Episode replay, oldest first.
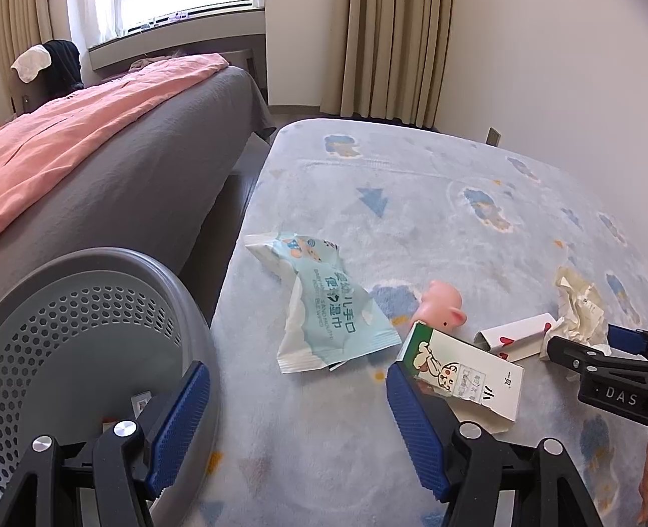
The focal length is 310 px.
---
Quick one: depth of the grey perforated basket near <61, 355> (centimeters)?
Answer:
Roughly 23.4 cm.
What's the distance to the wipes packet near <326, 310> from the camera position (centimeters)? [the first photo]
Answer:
Roughly 18.2 cm.
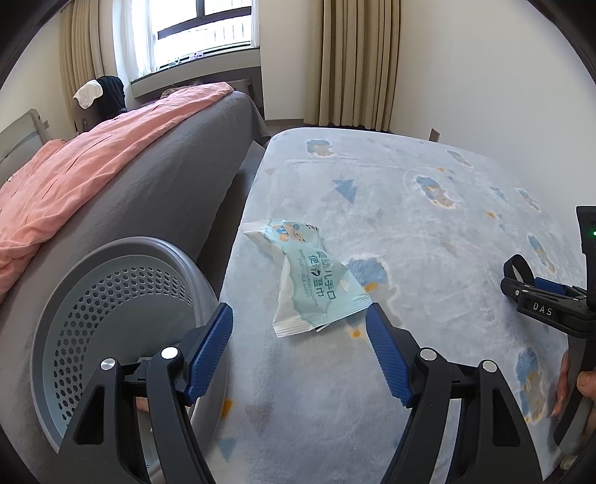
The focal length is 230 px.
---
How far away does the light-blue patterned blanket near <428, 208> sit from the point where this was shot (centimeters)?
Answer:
Roughly 26.8 cm.
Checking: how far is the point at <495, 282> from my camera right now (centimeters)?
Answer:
Roughly 18.7 cm.
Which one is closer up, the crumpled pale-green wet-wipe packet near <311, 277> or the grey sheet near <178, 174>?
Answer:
The crumpled pale-green wet-wipe packet.
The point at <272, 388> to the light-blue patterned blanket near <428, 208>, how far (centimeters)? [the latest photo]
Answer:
Roughly 27.8 cm.
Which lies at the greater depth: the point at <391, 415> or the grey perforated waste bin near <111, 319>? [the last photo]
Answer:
The grey perforated waste bin near <111, 319>.
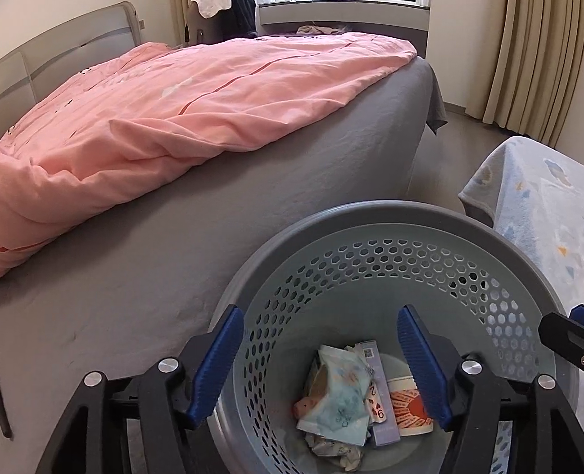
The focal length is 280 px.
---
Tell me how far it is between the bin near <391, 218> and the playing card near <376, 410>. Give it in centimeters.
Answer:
Roughly 23.3 cm.
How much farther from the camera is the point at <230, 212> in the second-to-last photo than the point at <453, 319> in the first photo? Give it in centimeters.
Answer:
84.7 cm.
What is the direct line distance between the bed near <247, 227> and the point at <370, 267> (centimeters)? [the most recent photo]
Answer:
Roughly 13.2 cm.
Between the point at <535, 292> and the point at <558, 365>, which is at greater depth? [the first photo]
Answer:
The point at <535, 292>.
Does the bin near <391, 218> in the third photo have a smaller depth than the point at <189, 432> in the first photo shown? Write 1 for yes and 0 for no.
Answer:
0
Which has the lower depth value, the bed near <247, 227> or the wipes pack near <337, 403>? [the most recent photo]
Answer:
The bed.
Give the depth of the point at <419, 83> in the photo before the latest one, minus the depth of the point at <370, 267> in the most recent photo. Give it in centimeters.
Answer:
73.3 cm.
